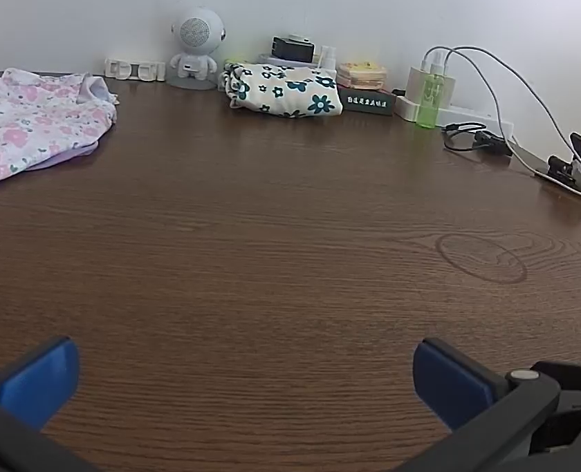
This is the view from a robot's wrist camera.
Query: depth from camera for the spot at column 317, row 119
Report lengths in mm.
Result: Roughly 706mm
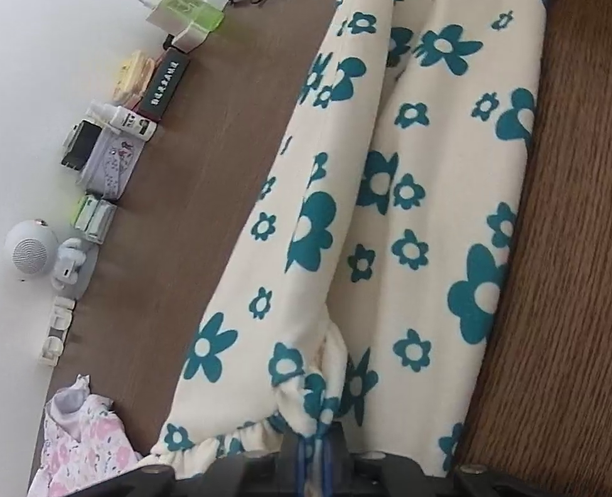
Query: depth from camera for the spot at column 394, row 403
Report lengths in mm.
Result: Roughly 138mm
